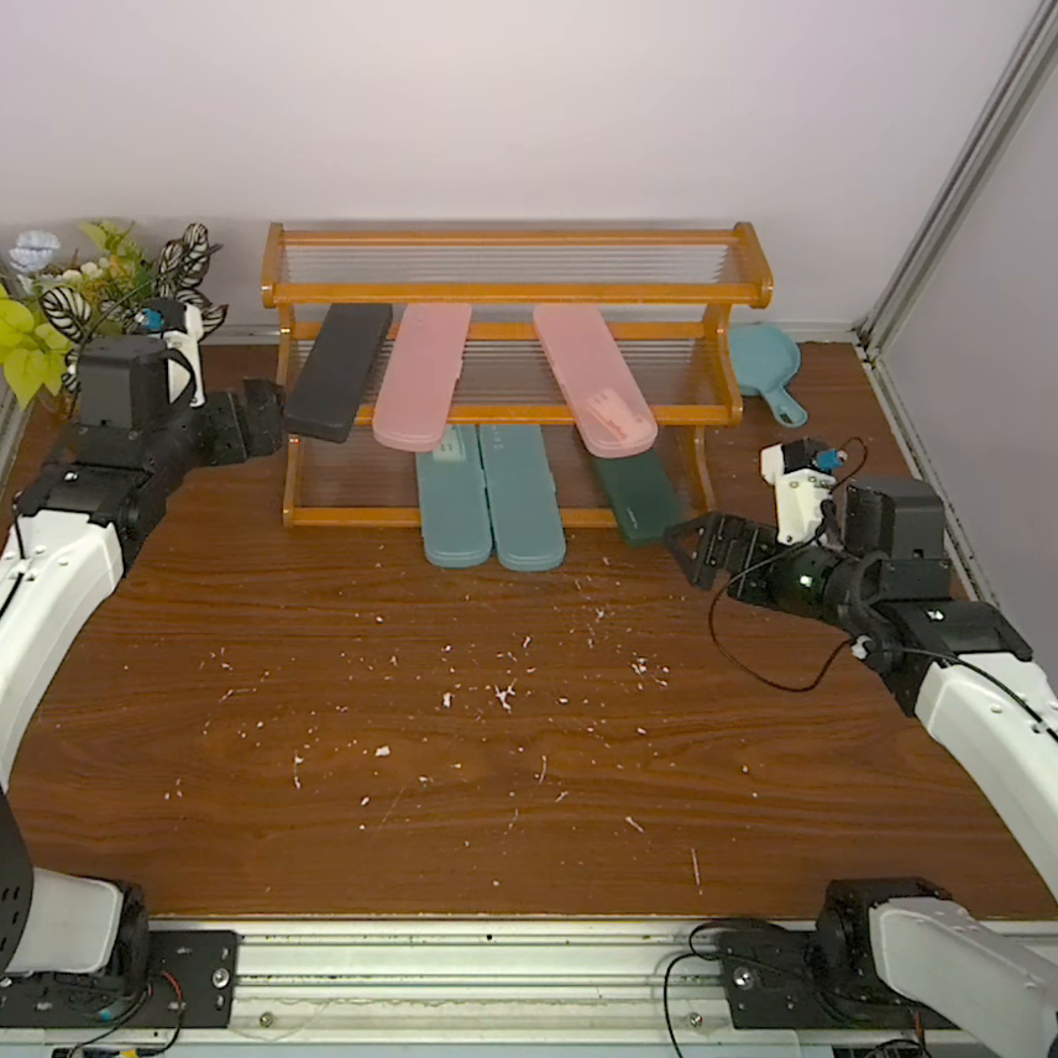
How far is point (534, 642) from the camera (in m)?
0.95
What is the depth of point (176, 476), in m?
0.70
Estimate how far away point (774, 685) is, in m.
0.71
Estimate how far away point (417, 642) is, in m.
0.95
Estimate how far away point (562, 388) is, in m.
0.95
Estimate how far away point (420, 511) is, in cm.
101.2
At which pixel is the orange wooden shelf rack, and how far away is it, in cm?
(587, 372), 96.0 cm
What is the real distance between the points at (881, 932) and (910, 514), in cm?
29.5
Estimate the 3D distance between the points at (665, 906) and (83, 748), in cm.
56.4
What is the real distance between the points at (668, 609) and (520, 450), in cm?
24.3
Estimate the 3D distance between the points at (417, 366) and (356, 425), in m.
0.10
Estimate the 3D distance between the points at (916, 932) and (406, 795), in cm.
42.1
